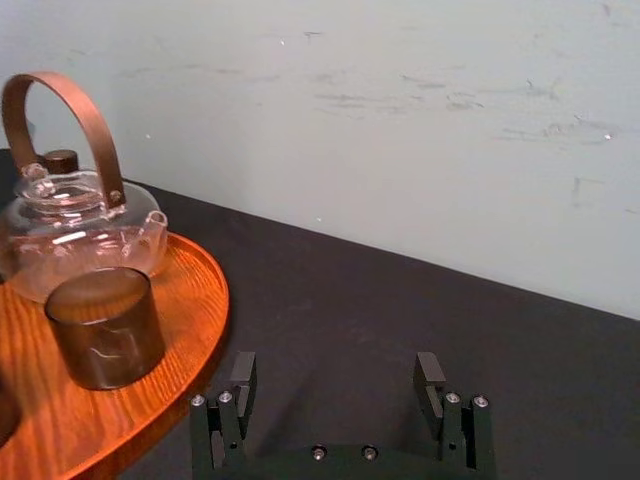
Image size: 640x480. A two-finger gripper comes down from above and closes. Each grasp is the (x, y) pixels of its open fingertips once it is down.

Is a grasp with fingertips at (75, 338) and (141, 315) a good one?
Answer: No

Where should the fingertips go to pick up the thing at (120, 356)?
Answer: [[37, 349], [172, 306]]

